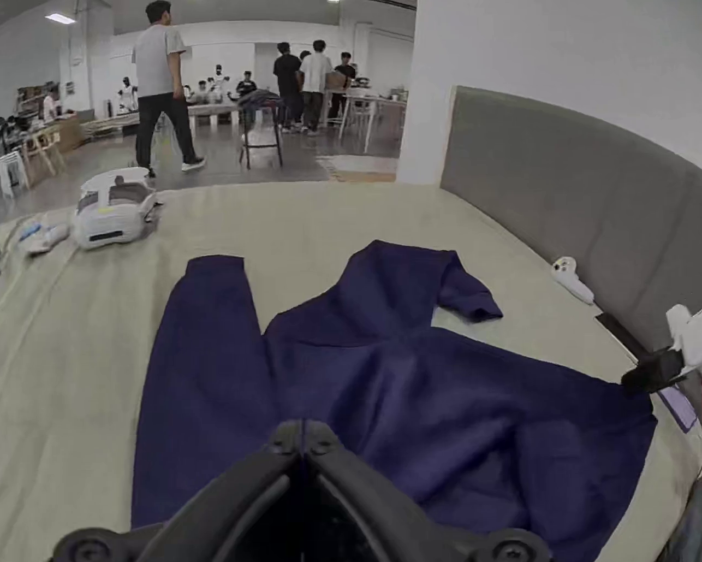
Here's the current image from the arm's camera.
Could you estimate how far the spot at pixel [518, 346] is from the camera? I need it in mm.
428 mm
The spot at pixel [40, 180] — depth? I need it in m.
2.505 m
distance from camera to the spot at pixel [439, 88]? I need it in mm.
1084 mm
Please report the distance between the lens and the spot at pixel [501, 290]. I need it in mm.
553 mm
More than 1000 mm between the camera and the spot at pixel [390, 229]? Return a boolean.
False
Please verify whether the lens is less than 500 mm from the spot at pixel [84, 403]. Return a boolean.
True
